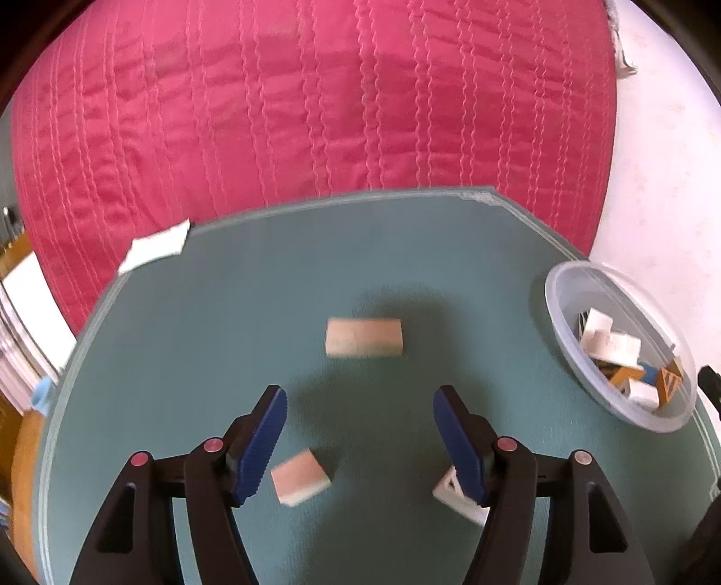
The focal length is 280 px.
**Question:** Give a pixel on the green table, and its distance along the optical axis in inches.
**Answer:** (252, 288), 11.6 inches

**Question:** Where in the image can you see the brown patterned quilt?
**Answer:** I can't spot any brown patterned quilt.

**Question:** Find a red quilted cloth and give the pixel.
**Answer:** (315, 112)

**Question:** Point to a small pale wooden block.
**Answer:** (299, 477)

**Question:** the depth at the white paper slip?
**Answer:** Measured from the camera, the white paper slip is 15.8 inches away.

